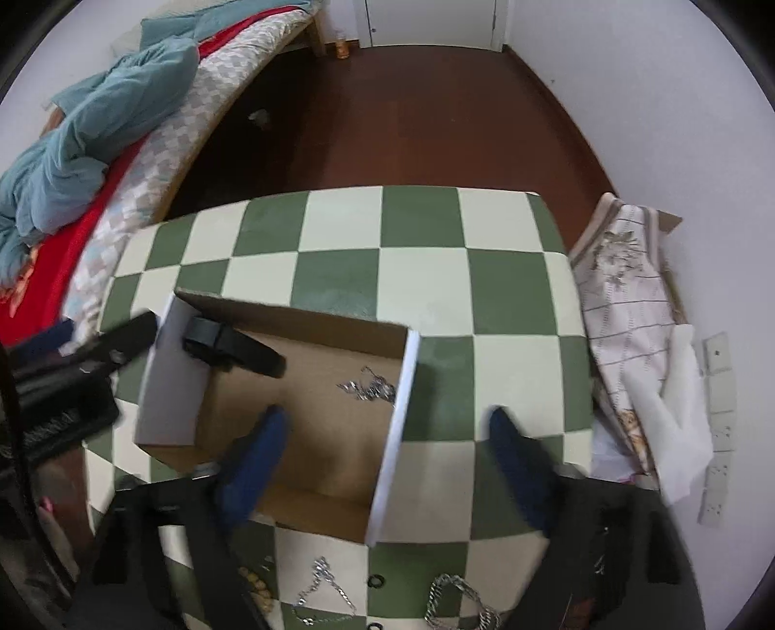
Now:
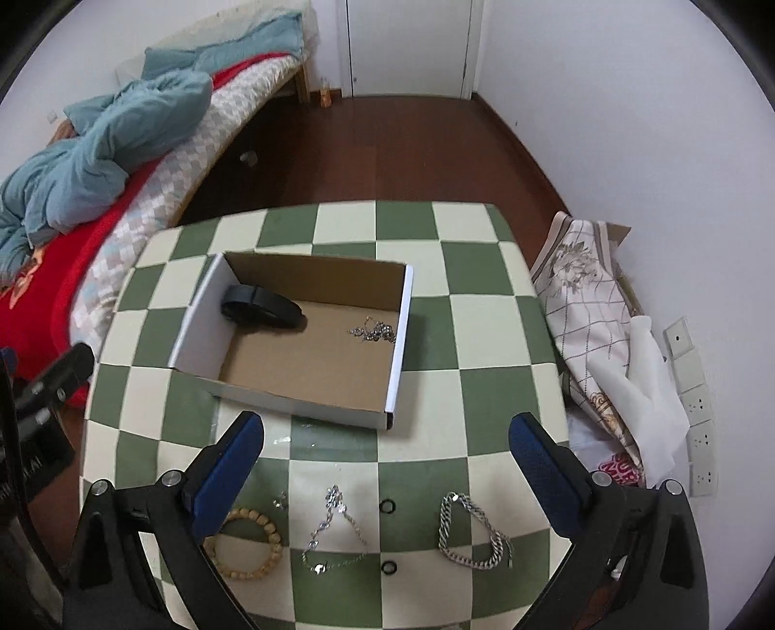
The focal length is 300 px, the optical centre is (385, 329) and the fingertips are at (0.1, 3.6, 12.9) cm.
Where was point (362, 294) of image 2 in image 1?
[353, 345]
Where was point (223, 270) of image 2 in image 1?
[179, 306]
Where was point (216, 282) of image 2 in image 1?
[174, 320]
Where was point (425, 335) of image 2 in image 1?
[436, 393]
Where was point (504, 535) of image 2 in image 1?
[494, 610]
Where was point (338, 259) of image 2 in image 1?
[322, 314]
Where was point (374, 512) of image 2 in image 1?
[362, 584]
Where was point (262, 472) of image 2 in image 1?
[249, 534]
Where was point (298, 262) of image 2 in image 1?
[271, 311]
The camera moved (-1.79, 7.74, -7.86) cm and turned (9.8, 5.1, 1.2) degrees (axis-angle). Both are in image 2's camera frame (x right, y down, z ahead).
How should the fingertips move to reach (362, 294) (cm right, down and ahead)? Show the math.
In image 1: (353, 345)
Lens distortion: small
Corrected for the turn = (353, 345) rotated by (-9.8, -5.1, -1.2) degrees = (325, 399)
Parallax in y = 399 - 294 = 105 px
Pixels from centre = 399 - 329 = 70 px
Depth = (focal length × move down - pixels from centre × move ahead) / parallax = (300 × 7.74 - 70 × (-7.86)) / 105 = (2322 - (-550.2)) / 105 = 2872.2 / 105 = 27.4 cm
Right of the camera = (x - centre x) × depth / focal length = (362 - 385) × 27.4 / 300 = -2.1 cm
Down from the camera = (y - centre y) × depth / focal length = (294 - 329) × 27.4 / 300 = -3.2 cm
Offset = (right, down, depth) - fingertips = (-2.1, -3.2, 27.4) - (0.1, 3.6, 12.9) = (-2.2, -6.8, 14.5) cm
Between the fingers? no
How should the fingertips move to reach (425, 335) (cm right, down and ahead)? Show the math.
In image 1: (436, 393)
Lens distortion: small
Corrected for the turn = (436, 393) rotated by (-9.8, -5.1, -1.2) degrees = (413, 447)
Parallax in y = 447 - 335 = 112 px
Pixels from centre = 447 - 329 = 118 px
Depth = (focal length × move down - pixels from centre × move ahead) / parallax = (300 × 7.74 - 118 × (-7.86)) / 112 = (2322 - (-927.48)) / 112 = 3249.48 / 112 = 29.0 cm
Right of the camera = (x - centre x) × depth / focal length = (425 - 385) × 29.0 / 300 = 3.9 cm
Down from the camera = (y - centre y) × depth / focal length = (335 - 329) × 29.0 / 300 = 0.6 cm
Offset = (right, down, depth) - fingertips = (3.9, 0.6, 29.0) - (0.1, 3.6, 12.9) = (3.8, -3.0, 16.1) cm
Between the fingers? no
